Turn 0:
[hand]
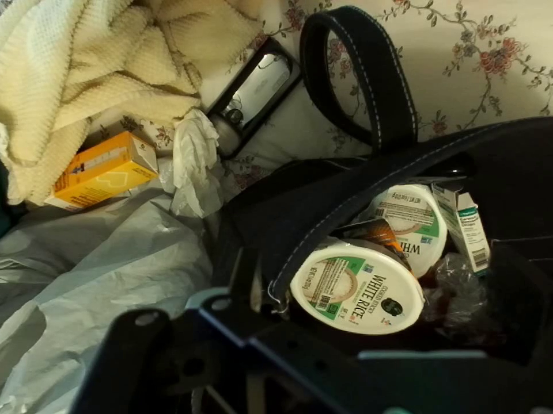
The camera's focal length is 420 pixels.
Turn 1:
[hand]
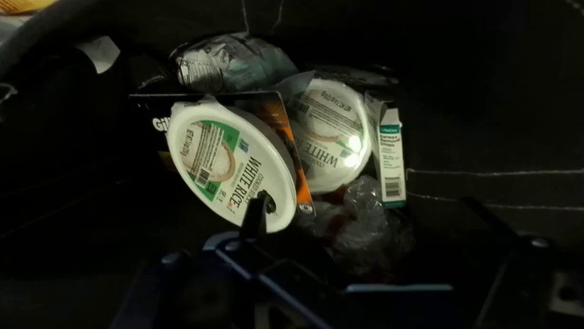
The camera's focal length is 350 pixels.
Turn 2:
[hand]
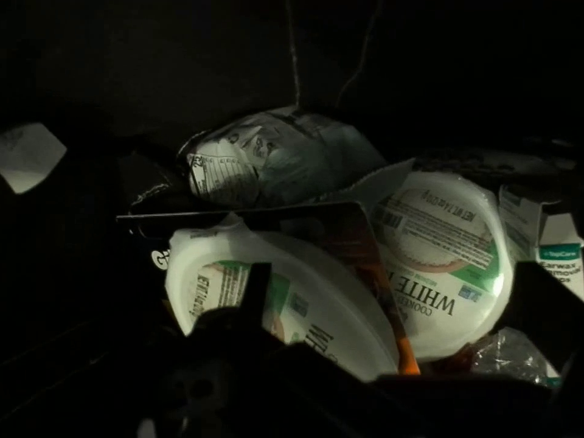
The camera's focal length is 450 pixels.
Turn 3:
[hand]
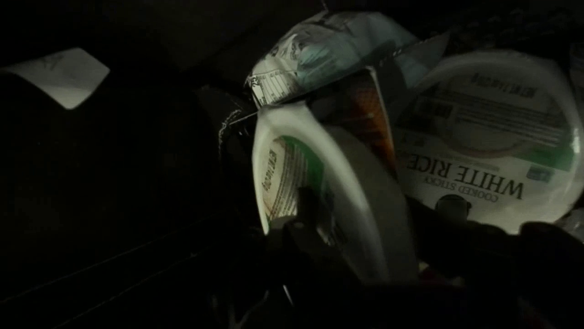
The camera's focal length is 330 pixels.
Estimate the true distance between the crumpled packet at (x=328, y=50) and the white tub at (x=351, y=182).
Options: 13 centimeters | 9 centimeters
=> 9 centimeters
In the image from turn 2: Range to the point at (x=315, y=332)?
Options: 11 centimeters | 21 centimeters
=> 21 centimeters
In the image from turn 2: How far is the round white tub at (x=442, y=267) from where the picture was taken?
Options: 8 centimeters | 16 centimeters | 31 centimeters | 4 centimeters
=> 31 centimeters
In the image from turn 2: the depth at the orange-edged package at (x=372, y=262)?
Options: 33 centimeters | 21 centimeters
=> 21 centimeters
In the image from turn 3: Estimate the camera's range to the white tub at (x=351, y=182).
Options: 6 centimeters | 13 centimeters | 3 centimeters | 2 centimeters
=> 13 centimeters
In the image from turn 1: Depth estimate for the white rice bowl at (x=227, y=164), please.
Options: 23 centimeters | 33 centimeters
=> 33 centimeters
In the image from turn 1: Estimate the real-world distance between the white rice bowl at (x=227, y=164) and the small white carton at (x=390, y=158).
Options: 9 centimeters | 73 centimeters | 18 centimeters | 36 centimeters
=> 18 centimeters
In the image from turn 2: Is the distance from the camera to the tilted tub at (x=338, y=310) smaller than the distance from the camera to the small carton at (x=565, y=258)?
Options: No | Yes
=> Yes
